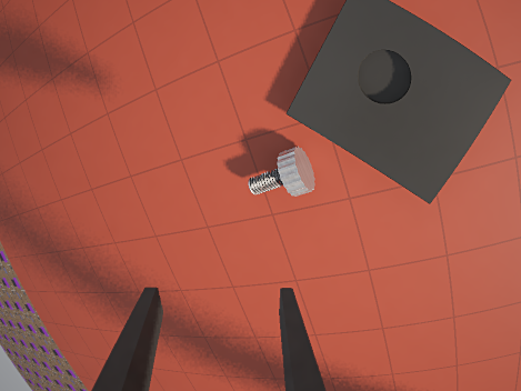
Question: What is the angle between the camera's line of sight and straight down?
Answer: 30 deg

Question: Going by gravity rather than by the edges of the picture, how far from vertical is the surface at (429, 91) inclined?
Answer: 90 deg

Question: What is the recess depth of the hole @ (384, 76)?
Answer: 0.8cm

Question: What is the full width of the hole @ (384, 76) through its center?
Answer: 3.0cm

